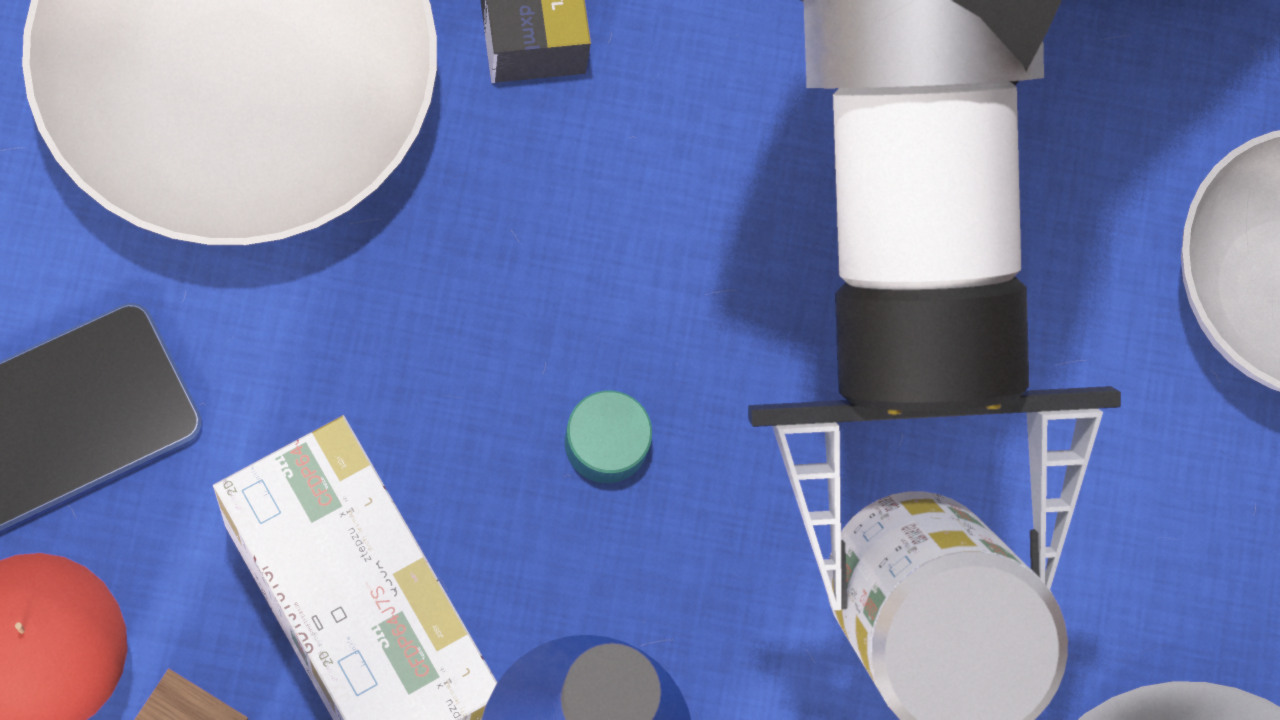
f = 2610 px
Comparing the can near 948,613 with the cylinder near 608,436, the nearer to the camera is the can.
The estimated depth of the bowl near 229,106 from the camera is 117 cm.
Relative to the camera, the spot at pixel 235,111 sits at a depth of 117 cm.
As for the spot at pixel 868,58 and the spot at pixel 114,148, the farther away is the spot at pixel 114,148.
